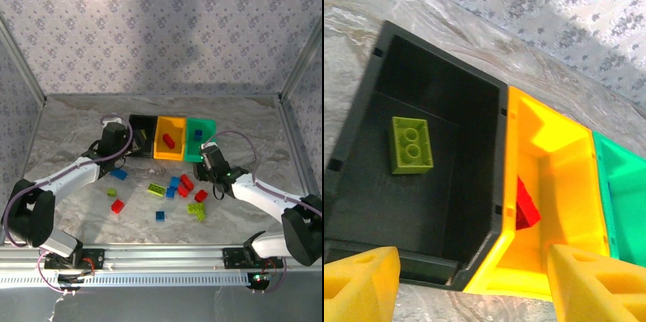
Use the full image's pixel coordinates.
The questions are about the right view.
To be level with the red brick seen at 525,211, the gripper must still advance 15 cm.
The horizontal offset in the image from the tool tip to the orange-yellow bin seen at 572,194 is 11 cm to the right.
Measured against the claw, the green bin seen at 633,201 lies right.
